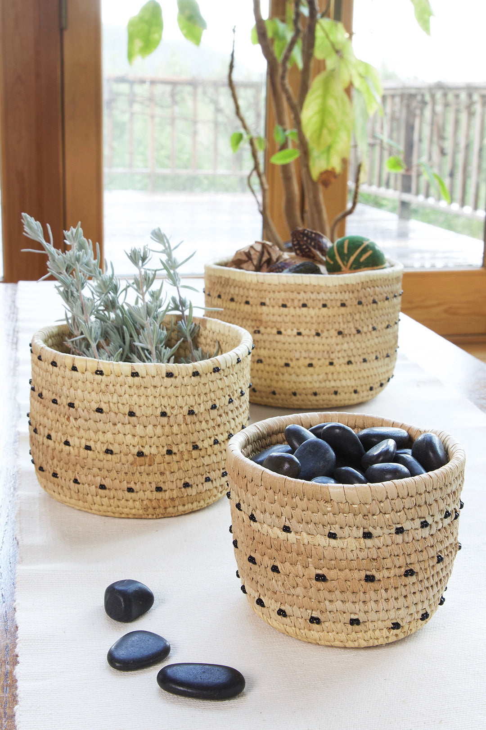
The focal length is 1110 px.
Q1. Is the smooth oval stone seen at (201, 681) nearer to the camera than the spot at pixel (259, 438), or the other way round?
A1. Comparing the spot at pixel (259, 438) and the smooth oval stone seen at (201, 681), the smaller distance from the camera belongs to the smooth oval stone seen at (201, 681).

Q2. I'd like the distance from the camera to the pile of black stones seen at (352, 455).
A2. The distance from the camera to the pile of black stones seen at (352, 455) is 83.5 cm.

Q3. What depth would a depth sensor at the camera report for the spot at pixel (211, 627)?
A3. Relative to the camera, the spot at pixel (211, 627) sits at a depth of 81.4 cm.

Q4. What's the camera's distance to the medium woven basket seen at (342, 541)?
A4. From the lens, the medium woven basket seen at (342, 541) is about 75.9 cm away.

